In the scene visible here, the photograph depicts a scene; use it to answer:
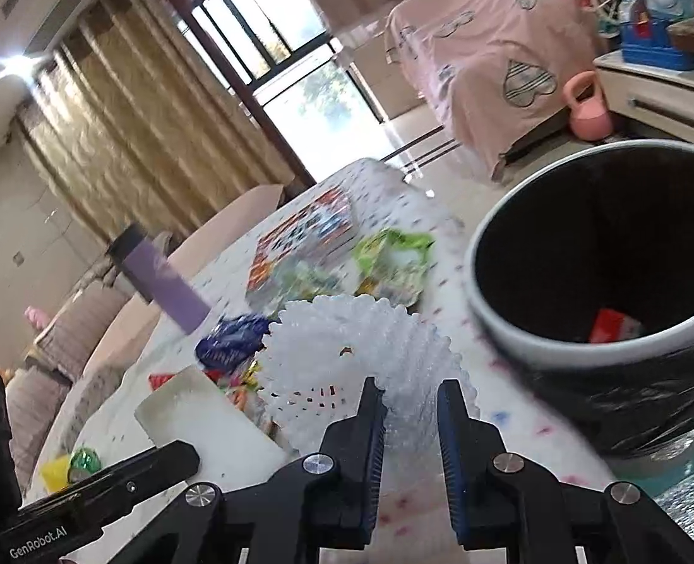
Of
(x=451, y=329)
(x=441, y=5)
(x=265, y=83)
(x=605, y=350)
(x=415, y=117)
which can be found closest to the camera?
(x=605, y=350)

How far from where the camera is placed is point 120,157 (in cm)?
226.1

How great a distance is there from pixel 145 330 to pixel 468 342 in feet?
5.785

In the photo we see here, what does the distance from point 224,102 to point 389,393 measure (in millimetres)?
2383

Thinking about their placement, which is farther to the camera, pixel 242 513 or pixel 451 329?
pixel 451 329

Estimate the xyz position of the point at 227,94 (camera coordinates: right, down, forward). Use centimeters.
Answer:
(-76.3, -112.9, 210.0)

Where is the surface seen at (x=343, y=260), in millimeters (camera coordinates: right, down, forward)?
(-4, -24, 439)

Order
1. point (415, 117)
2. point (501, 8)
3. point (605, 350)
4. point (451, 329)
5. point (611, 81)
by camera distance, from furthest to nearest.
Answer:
point (415, 117) > point (501, 8) > point (611, 81) > point (451, 329) > point (605, 350)

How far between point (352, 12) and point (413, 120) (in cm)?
119.9

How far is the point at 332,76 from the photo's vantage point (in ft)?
11.117

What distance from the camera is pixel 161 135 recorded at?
2195 millimetres

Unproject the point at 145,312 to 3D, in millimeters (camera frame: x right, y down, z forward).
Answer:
(-1020, 144, 1762)

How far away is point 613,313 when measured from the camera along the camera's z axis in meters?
0.293

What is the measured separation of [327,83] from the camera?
11.251ft

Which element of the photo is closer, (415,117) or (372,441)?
(372,441)

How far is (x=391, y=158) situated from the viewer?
2.620m

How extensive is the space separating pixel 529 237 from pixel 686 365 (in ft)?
0.595

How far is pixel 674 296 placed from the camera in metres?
0.240

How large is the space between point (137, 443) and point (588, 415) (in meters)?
0.519

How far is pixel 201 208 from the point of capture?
2483 mm

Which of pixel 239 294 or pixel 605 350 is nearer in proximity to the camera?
pixel 605 350

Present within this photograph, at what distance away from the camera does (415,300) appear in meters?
0.292

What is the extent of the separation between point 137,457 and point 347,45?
3716 mm
